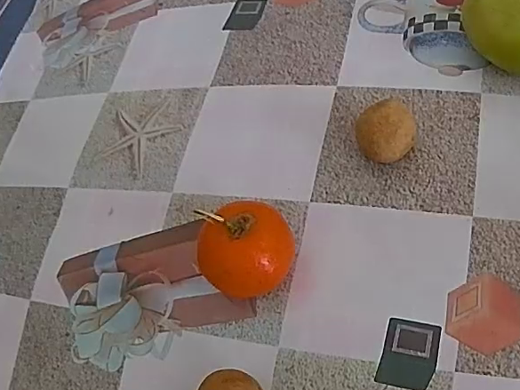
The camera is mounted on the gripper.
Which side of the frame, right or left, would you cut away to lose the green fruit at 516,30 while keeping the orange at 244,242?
right
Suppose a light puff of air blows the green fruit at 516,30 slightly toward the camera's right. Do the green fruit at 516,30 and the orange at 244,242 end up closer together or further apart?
further apart
